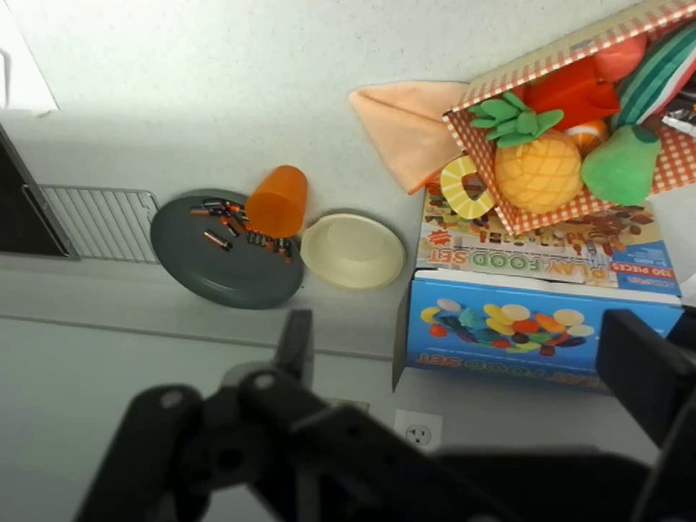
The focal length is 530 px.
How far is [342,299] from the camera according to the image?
2.978 ft

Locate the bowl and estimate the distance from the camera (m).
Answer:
(354, 249), 0.826 m

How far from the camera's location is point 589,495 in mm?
85

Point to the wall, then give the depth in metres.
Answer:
[64,406], 0.843 metres

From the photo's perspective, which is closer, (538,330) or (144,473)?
(144,473)

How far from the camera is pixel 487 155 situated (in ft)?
1.902

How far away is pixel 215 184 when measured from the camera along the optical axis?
2.596 ft

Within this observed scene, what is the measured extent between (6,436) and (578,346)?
32.90 inches

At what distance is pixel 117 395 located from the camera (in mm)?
849

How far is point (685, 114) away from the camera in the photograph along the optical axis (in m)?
0.519

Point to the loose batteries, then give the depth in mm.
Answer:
(217, 239), 850 mm

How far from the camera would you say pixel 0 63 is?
70.9cm

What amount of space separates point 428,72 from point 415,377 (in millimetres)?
449

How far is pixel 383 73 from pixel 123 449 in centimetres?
58.7

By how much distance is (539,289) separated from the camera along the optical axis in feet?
1.894

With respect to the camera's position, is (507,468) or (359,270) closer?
(507,468)

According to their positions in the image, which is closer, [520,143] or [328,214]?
[520,143]

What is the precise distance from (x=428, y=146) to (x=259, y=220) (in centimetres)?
24.1

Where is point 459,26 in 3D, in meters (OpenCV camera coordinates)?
(0.118, -0.250, 0.565)

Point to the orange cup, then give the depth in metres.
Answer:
[278,201], 0.687 metres

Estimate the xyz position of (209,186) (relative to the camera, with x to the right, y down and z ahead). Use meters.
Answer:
(-0.207, -0.111, 0.796)

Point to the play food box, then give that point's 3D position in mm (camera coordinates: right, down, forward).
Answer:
[528,322], at (208, 72, 613)

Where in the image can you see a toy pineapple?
(539, 174)
